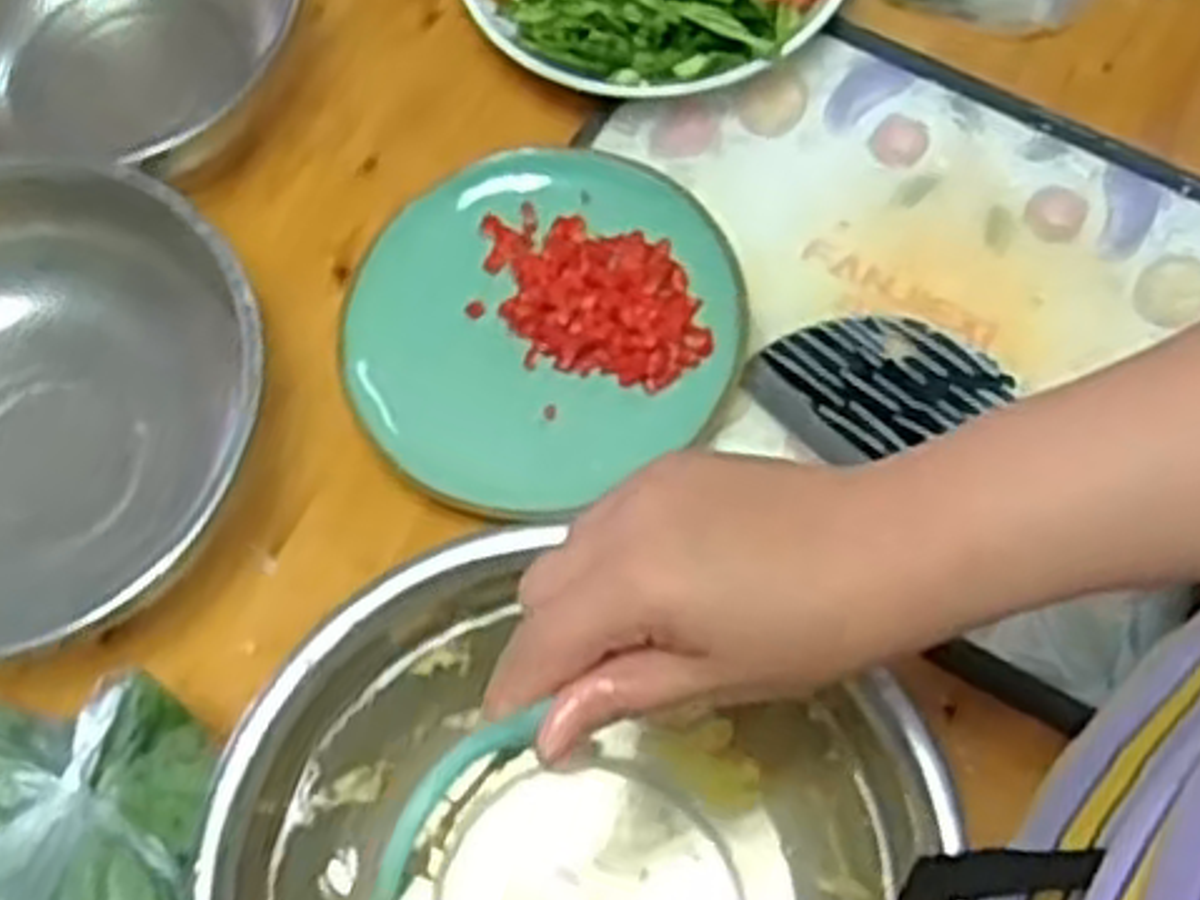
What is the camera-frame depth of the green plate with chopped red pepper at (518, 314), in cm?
74.9
